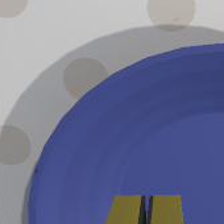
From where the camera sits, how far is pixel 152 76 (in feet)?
0.618

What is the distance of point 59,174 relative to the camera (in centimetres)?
21.0

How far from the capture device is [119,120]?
0.203 m

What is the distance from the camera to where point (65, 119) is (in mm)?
196

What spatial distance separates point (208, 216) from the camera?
8.82 inches

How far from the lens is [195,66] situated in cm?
18.5
